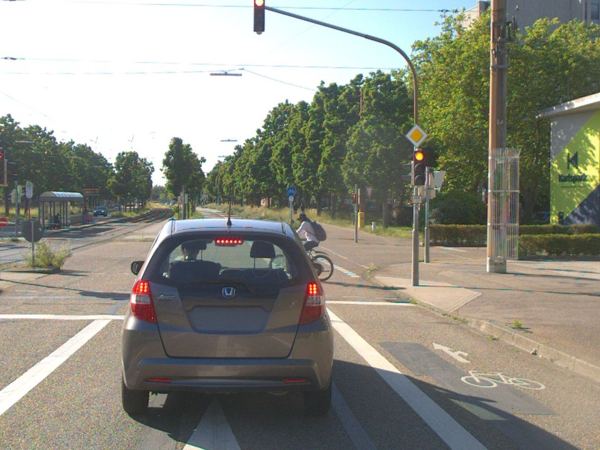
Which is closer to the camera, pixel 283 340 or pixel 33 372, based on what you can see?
pixel 283 340

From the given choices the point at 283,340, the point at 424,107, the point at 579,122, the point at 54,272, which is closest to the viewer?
the point at 283,340

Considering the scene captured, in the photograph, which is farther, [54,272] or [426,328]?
[54,272]

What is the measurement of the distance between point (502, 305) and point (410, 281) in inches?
235

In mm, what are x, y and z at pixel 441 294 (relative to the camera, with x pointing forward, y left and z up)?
(17071, -3070, -1429)

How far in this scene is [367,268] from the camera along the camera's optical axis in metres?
25.1

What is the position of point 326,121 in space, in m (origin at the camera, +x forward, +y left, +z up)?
(65.88, -2.19, 8.34)

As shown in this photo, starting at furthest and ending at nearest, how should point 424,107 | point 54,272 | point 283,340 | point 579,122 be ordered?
point 424,107, point 579,122, point 54,272, point 283,340

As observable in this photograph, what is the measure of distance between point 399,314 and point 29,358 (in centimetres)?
683

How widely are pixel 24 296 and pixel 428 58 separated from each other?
50617mm

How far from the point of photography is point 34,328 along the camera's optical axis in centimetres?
1067

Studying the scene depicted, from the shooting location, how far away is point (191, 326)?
5662 millimetres

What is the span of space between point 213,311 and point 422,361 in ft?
12.5

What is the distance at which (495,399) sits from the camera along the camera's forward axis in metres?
7.02

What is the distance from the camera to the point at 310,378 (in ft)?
18.7

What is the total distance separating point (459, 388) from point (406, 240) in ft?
131

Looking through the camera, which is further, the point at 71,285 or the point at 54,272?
the point at 54,272

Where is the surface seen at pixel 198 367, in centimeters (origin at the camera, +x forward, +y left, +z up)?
(560, 74, -99)

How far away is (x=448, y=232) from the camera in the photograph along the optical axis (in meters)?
44.4

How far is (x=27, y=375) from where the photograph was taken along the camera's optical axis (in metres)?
7.38

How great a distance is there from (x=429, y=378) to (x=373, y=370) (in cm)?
64

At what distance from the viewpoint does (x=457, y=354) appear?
30.6 feet

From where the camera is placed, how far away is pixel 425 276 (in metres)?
21.6
